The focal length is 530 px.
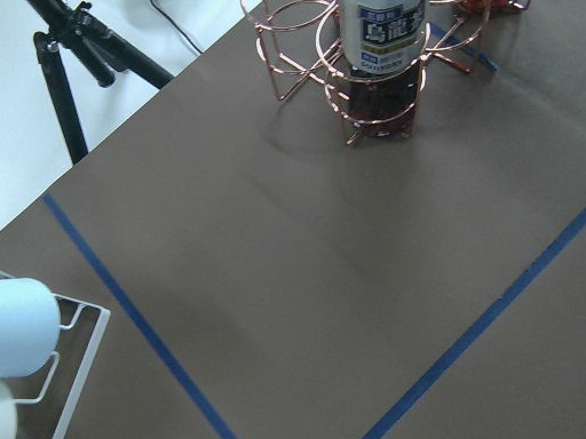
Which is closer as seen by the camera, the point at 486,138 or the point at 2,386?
the point at 2,386

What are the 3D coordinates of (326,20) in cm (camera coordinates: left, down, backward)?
(-3.5, -21.1, -56.6)

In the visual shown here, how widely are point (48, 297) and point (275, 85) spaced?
29.0cm

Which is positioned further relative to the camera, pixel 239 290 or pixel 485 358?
pixel 239 290

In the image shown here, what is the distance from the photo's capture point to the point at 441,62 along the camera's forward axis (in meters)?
0.524

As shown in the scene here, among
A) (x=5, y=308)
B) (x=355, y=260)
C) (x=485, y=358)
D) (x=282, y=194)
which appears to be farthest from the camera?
(x=282, y=194)

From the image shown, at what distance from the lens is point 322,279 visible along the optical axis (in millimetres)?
462

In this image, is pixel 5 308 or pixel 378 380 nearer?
pixel 5 308

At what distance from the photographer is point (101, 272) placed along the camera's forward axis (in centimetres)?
50.0

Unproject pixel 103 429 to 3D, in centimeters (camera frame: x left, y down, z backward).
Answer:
(16.0, 17.8, -44.4)

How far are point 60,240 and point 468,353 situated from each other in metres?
0.391

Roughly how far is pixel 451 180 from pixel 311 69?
180mm

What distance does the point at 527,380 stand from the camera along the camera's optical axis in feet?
1.332

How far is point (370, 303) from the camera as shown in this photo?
44.7 cm

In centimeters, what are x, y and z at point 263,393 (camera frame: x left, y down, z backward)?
(2.4, 14.3, -43.4)

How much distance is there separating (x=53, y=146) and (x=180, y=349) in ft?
2.996

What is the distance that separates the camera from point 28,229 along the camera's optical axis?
53.3 centimetres

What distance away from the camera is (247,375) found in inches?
17.38

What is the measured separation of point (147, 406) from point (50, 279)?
0.161 meters

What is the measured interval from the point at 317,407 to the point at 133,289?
0.199 m

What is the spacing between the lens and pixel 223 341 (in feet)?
1.495

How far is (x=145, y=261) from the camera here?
1.630 ft

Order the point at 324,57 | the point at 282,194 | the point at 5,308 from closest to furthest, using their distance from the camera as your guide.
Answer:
the point at 5,308 → the point at 282,194 → the point at 324,57
